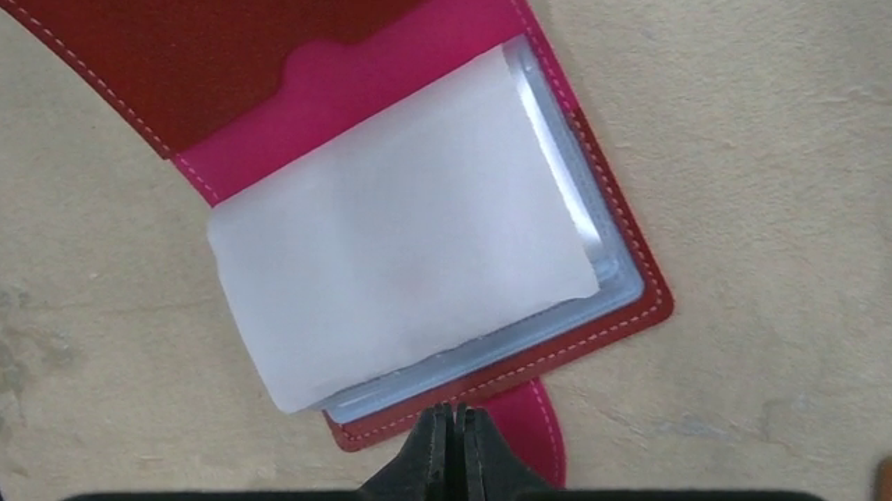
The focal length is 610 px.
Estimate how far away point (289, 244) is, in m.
0.156
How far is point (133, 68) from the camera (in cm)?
14.8
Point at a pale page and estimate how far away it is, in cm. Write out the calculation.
Pixel: (400, 223)
Edge pixels: (233, 316), (561, 163)
Apparent size = sqrt((561 - 233)^2 + (316 - 163)^2) = 362 px
Actual size: about 9.4 cm
Distance = focal length * actual size / apparent size = 610 * 9.4 / 362 = 15.8 cm
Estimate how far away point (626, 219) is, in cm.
15.3
